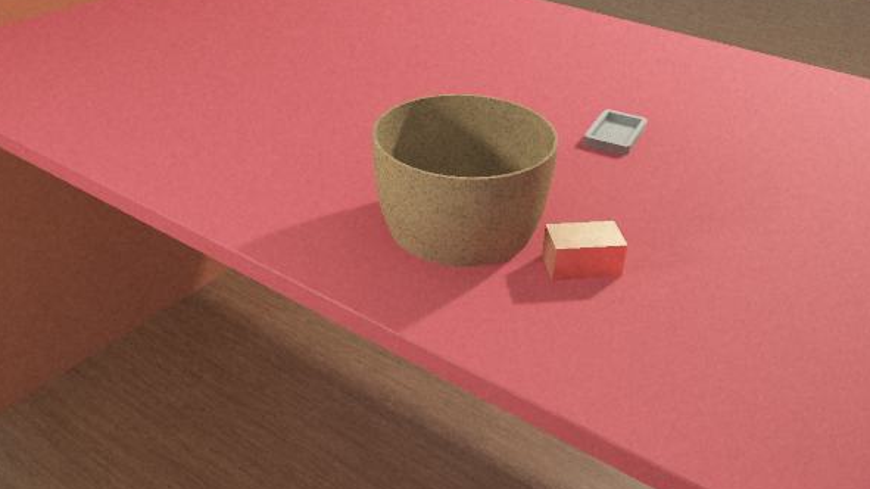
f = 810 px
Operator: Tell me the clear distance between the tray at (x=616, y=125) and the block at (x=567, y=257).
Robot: 248 millimetres
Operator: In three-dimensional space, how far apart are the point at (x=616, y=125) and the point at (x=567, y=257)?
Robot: 408 millimetres
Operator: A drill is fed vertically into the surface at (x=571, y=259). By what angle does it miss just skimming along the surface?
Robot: 0 degrees
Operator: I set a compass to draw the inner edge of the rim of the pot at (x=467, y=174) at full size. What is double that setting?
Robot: 203 millimetres
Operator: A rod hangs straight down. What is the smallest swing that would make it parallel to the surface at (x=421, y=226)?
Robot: 8 degrees
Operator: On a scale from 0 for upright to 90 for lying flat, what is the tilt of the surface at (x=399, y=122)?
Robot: 1 degree
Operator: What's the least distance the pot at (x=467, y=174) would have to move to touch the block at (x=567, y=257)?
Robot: 11 millimetres
